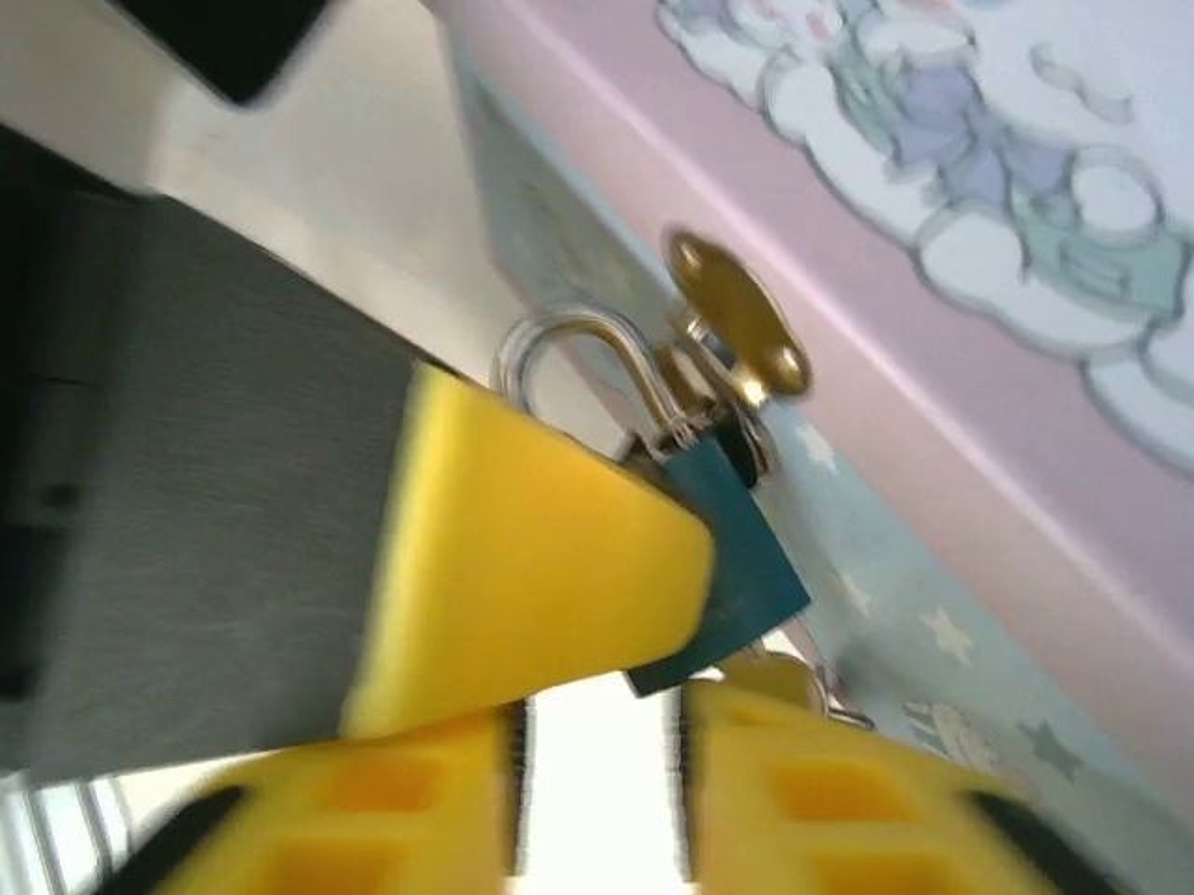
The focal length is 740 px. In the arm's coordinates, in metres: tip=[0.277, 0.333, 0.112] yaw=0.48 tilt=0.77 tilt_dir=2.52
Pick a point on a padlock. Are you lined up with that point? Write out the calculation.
Padlock: at (732, 560)
Where the gripper would land if it went straight down: (761, 658)
Gap right in the image ≈ 0.016 m, ignoring height (the point only appears left of the landing spot because of the viewpoint)
Gap up in the image ≈ 0.019 m
Image right, in the arm's axes = (cos(yaw), sin(yaw)) = (cos(0.48), sin(0.48)) = (0.887, 0.462)
Image up, in the arm's axes = (-sin(yaw), cos(yaw)) = (-0.462, 0.887)
Move = gap right · image right + gap up · image up = 0.016 · (0.887, 0.462) + 0.019 · (-0.462, 0.887) = (0.005, 0.024) m
New position = tip + move = (0.277, 0.333) + (0.005, 0.024) = (0.282, 0.357) m
Distance to move = √(0.005² + 0.024²) = 0.025 m
Lined up (within 0.02 m)? 0.025 ≥ 0.02, so no
